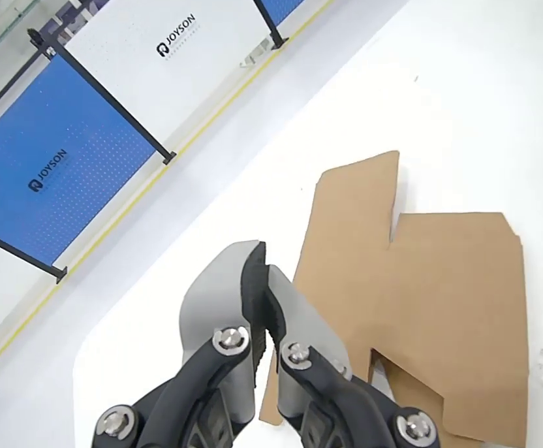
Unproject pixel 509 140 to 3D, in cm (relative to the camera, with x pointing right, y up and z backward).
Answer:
(18.8, 6.7, -25.5)

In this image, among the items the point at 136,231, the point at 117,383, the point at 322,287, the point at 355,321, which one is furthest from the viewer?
the point at 136,231

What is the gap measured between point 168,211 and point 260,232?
6.421 feet

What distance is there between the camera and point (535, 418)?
5.43 inches

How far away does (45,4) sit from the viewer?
4117 millimetres

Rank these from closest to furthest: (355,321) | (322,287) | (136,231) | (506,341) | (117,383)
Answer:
(506,341) < (355,321) < (322,287) < (117,383) < (136,231)

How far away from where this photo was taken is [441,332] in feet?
0.567

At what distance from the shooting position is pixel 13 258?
2.387 m

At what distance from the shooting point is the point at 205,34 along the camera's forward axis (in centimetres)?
264.2

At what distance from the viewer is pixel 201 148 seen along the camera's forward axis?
251.4 cm

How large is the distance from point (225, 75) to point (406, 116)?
109.78 inches

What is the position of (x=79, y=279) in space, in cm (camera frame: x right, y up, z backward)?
(-152.4, -42.5, -236.8)

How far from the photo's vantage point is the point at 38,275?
251.9 cm

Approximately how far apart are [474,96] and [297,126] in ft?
0.709

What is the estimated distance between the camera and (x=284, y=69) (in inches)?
101.06

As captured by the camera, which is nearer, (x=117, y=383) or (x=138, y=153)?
(x=117, y=383)

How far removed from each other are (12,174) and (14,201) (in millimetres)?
207

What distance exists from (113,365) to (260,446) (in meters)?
0.239

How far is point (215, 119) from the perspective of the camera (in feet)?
9.072

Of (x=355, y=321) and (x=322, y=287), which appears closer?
(x=355, y=321)

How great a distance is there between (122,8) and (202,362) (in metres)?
2.897

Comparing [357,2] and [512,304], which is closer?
[512,304]

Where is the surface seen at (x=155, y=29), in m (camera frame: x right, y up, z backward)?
(-0.858, 1.433, -2.449)
